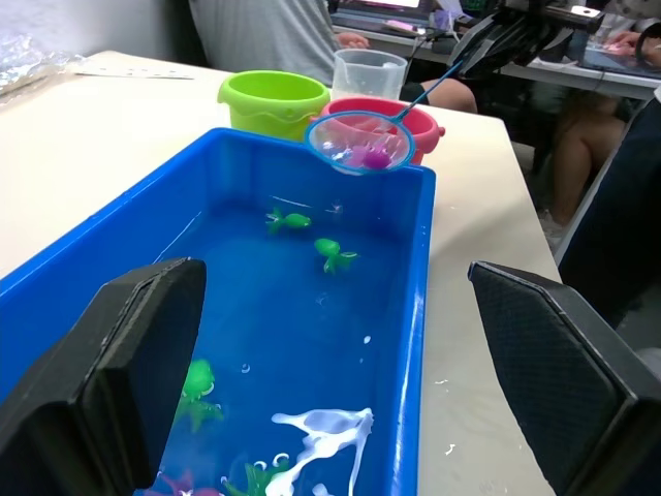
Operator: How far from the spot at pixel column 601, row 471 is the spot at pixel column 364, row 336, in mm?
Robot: 211 mm
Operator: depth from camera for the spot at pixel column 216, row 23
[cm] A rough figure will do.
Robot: 91 cm
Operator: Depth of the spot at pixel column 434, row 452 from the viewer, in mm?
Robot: 220 mm
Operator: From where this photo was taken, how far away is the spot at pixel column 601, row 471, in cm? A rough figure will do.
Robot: 6 cm
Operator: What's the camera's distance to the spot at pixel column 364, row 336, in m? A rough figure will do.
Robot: 0.27 m
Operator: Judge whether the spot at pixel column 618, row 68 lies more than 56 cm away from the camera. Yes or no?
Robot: yes
